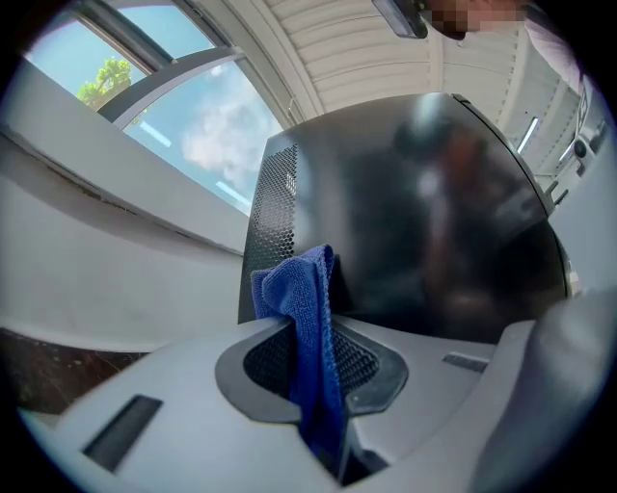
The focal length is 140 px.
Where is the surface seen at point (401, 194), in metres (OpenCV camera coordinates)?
(0.088, -0.047, 0.119)

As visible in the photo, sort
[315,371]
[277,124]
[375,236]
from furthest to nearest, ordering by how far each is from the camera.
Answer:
[277,124]
[375,236]
[315,371]

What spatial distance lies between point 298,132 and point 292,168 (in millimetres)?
87

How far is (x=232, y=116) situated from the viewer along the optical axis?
0.697 m

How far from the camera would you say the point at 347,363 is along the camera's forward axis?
0.218 feet

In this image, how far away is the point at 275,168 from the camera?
0.667 ft

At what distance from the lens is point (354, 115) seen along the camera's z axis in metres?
0.173

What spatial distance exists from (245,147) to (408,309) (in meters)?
1.142

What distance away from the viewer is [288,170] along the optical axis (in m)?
0.189

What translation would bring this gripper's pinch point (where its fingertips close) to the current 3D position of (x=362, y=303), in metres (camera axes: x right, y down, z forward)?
(0.037, -0.005, 0.000)

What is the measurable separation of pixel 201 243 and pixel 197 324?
15.4 cm

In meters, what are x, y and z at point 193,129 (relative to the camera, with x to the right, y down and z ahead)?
(-0.541, -0.548, 0.477)

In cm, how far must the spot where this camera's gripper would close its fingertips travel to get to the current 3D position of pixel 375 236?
8.0

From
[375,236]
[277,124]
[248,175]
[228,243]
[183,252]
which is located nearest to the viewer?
[375,236]

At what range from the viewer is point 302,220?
0.155m

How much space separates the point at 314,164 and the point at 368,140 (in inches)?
2.95

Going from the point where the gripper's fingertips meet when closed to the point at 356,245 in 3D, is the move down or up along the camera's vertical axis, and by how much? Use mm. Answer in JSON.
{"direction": "up", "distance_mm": 53}

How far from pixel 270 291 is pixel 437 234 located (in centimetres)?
14.0

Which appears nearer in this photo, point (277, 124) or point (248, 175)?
point (248, 175)

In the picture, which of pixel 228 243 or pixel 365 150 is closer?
pixel 365 150

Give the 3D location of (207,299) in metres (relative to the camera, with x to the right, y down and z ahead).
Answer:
(-0.192, 0.108, 0.240)

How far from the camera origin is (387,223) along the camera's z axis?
0.118m

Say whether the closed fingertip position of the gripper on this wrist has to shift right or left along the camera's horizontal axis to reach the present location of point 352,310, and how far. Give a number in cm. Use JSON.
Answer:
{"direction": "right", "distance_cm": 2.9}

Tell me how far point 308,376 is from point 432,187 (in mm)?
188

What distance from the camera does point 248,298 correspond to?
15.4 cm

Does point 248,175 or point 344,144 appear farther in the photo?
point 248,175

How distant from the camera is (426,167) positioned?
11.3cm
